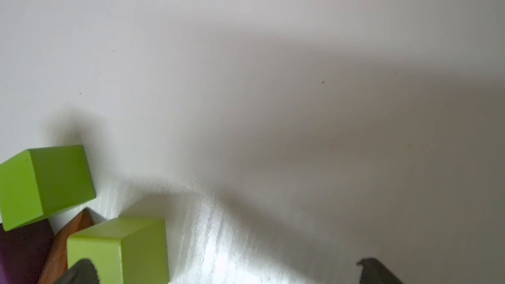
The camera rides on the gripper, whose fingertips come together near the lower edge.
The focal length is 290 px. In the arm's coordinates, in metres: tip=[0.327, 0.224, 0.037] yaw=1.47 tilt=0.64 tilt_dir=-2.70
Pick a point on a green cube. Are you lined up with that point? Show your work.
Green cube: pixel (42, 179)
Going straight down, the gripper lands at: (247, 246)
Offset right in the picture ≈ -0.090 m
Offset up in the picture ≈ 0.025 m
Picture right, in the arm's axes = (cos(yaw), sin(yaw)) = (cos(1.47), sin(1.47)) = (0.101, 0.995)
Picture up, in the arm's axes = (-sin(yaw), cos(yaw)) = (-0.995, 0.101)
Move = offset right × picture right + offset up × picture up = -0.090 × (0.101, 0.995) + 0.025 × (-0.995, 0.101) = (-0.034, -0.087) m
Goal = tip + move = (0.327, 0.224) + (-0.034, -0.087) = (0.293, 0.137) m
Distance to move = √((-0.034)² + (-0.087)²) = 0.093 m
Lined up (within 0.02 m)? 0.093 ≥ 0.02, so no
